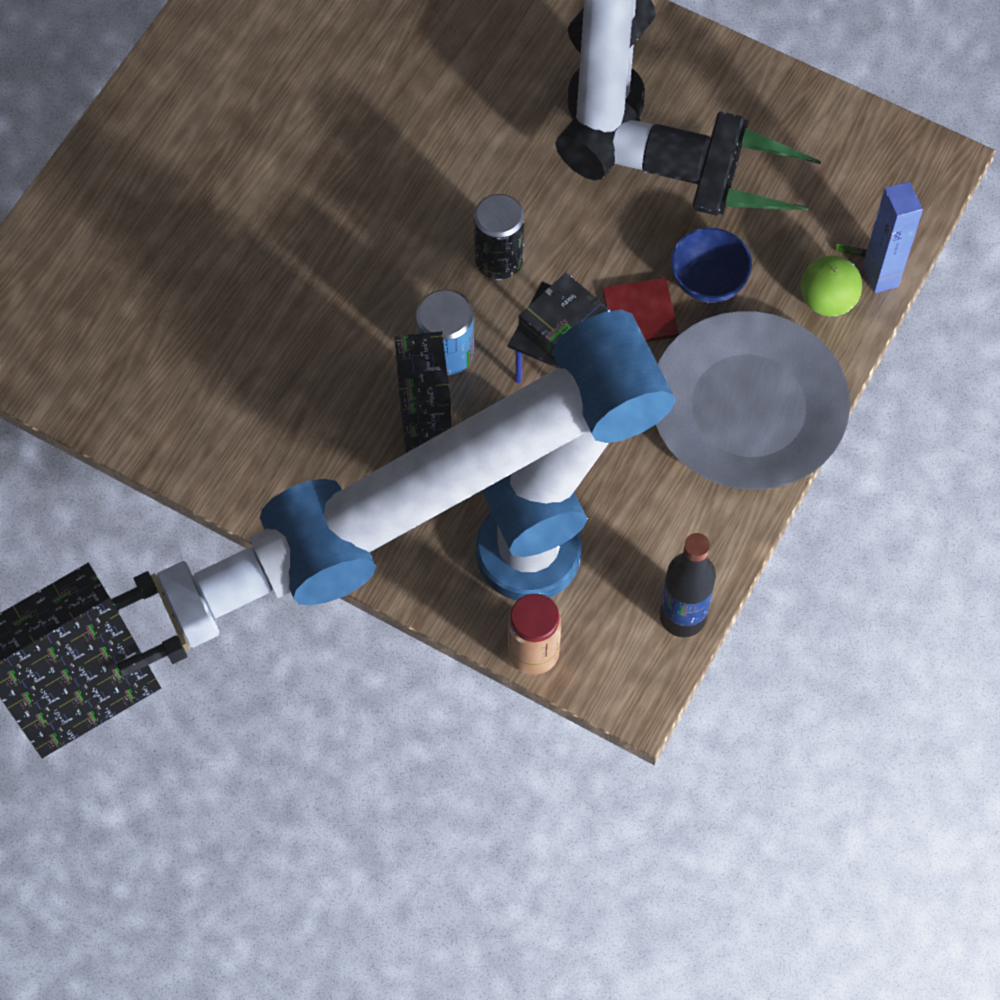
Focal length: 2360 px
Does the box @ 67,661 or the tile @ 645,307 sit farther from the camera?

It's the tile.

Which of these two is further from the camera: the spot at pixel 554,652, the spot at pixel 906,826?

The spot at pixel 906,826 is further.

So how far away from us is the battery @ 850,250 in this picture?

The depth is 3.21 metres.

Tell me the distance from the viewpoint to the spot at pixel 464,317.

That's 3.06 metres.

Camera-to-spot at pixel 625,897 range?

The depth is 3.55 metres.

